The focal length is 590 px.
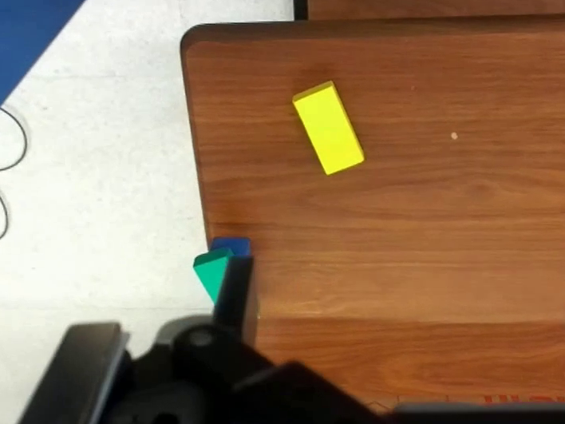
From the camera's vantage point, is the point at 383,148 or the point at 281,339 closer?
the point at 383,148

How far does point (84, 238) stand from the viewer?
1.426 metres

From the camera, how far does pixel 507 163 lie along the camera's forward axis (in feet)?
1.388

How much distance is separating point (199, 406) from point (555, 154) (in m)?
0.380

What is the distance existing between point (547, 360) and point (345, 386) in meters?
0.188

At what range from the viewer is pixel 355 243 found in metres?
0.470

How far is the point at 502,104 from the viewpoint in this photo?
40.1cm

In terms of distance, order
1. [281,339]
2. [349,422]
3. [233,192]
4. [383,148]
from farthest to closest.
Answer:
1. [281,339]
2. [233,192]
3. [383,148]
4. [349,422]

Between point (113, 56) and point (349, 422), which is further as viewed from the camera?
point (113, 56)

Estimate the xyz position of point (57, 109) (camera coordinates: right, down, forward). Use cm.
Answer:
(-46.9, -21.4, 125.5)

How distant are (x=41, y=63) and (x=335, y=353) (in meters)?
0.954

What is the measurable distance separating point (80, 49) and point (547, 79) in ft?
3.309

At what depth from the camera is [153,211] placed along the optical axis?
4.509ft

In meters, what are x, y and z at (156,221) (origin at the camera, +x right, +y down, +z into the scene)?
(-0.294, 0.022, 1.390)

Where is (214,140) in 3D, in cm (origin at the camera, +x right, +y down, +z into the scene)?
(-5.0, -5.2, 43.5)

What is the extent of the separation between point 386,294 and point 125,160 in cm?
93.9

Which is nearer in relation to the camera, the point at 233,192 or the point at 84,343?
the point at 84,343

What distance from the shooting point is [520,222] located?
44.7 centimetres

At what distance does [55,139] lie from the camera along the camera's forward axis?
129.1cm

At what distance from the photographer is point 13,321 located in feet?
5.186

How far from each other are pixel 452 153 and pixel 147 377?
353mm

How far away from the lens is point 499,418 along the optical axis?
0.305 ft

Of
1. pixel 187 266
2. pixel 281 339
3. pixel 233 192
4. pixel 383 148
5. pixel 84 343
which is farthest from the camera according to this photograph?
pixel 187 266
